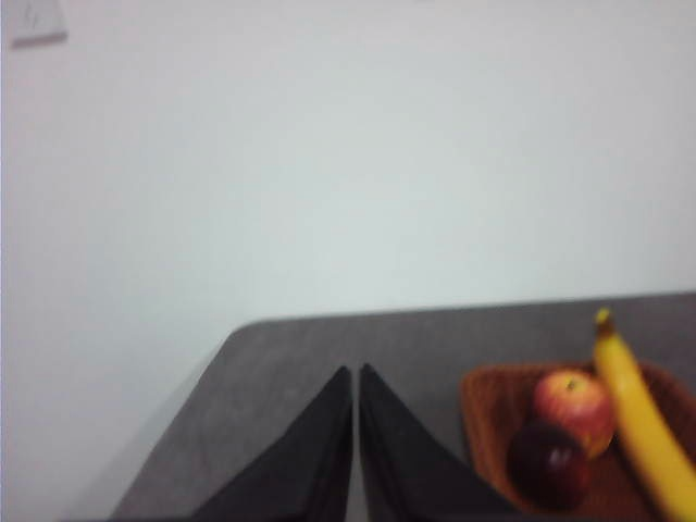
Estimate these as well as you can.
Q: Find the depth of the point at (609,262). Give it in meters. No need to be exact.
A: 0.76 m
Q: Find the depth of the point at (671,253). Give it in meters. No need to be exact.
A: 0.76 m
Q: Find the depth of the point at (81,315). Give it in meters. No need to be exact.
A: 0.79 m
